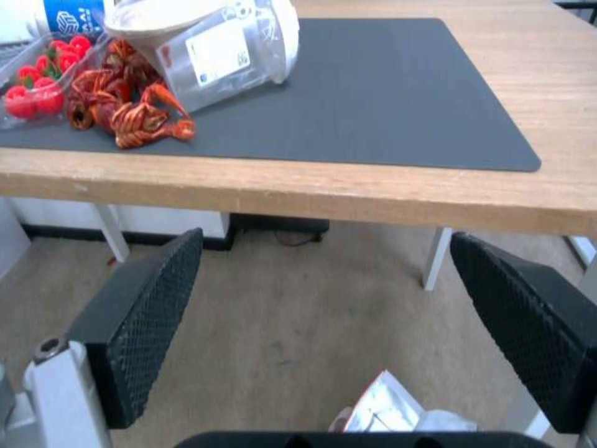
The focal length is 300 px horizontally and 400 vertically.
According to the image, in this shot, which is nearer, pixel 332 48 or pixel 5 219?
pixel 332 48

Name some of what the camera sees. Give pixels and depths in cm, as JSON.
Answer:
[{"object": "mat", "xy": [385, 93], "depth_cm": 36.3}]

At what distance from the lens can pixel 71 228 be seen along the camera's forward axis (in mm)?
1296

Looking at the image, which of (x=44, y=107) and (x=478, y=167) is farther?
(x=44, y=107)

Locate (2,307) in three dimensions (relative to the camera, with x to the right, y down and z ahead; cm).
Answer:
(-111.2, 22.2, 111.4)

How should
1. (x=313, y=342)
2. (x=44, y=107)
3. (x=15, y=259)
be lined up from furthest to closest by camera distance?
(x=15, y=259), (x=313, y=342), (x=44, y=107)

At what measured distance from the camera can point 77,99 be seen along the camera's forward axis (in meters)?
0.328

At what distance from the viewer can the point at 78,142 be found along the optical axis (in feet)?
1.045

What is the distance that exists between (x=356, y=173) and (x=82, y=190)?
10.16 inches

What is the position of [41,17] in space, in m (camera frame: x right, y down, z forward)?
(-0.400, -0.244, 0.459)

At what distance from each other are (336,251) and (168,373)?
0.699 meters

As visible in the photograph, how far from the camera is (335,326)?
3.416ft

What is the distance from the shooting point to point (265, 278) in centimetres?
117.4

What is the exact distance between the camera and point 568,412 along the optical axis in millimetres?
72

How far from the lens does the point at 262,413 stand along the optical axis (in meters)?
0.870

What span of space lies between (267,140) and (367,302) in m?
0.887

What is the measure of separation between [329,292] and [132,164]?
0.914m

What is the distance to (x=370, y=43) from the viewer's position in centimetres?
48.7
